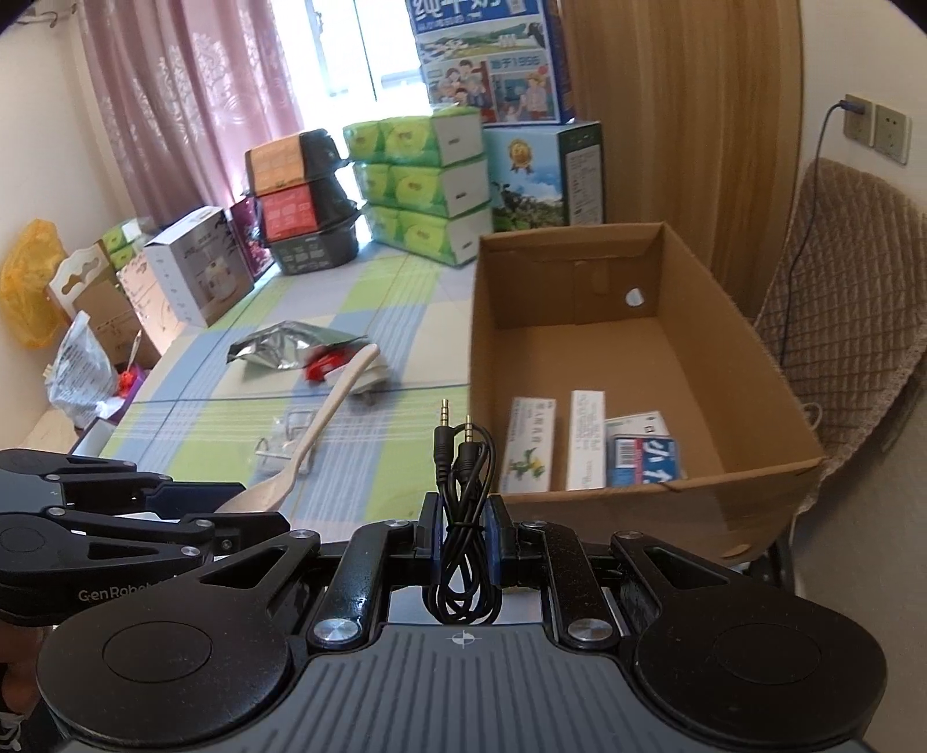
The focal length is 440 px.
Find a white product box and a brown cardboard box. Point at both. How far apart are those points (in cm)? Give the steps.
White product box: pixel (529, 445), depth ≈ 36.0 cm
Brown cardboard box: pixel (558, 325), depth ≈ 51.4 cm
Gap across the image ≈ 14.3 cm
Depth gap = 51.4 - 36.0 = 15.4 cm
Distance = √(gap across the image² + depth gap²) = √(14.3² + 15.4²) = 21.0 cm
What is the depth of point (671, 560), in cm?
7.7
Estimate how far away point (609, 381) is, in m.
0.44
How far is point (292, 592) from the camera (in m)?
0.07
